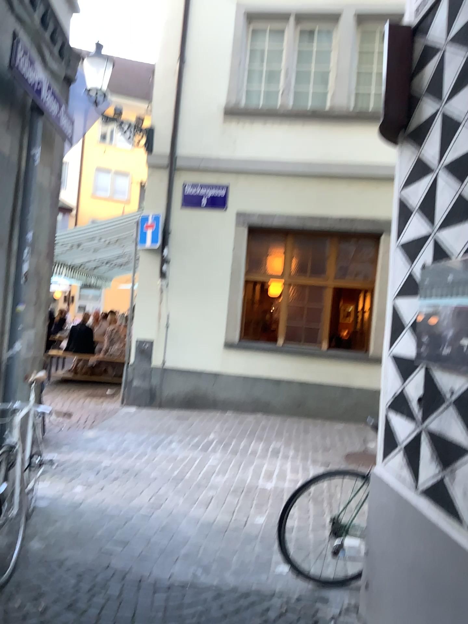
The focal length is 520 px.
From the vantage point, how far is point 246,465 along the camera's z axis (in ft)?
16.3

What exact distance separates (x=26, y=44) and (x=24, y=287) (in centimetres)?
143

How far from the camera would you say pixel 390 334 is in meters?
2.50

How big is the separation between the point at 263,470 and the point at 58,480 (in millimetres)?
1817

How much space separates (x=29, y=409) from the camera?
2.82 m

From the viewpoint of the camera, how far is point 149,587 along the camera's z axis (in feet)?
8.73

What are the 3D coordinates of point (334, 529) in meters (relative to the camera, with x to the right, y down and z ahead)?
(0.63, 1.39, 3.23)

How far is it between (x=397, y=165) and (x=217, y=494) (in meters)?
2.96

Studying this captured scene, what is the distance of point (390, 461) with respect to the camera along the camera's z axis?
2383mm

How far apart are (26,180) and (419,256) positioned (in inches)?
96.9

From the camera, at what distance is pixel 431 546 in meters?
1.88

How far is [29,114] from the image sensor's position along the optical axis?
3.30 metres

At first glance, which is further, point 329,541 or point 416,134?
point 329,541

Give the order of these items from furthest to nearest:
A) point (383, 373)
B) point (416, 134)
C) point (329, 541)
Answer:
point (329, 541), point (383, 373), point (416, 134)

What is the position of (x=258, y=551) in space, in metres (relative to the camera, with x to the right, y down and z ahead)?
(0.16, 1.54, 3.25)

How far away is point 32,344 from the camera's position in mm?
3488

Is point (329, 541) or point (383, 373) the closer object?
point (383, 373)

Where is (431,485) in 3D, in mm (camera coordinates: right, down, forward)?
(751, 681, 1963)

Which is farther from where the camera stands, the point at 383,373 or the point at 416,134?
the point at 383,373

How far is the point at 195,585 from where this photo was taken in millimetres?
2740

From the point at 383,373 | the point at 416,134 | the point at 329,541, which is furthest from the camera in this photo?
the point at 329,541

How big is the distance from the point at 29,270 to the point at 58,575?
1.81m

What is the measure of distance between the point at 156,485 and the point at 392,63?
140 inches
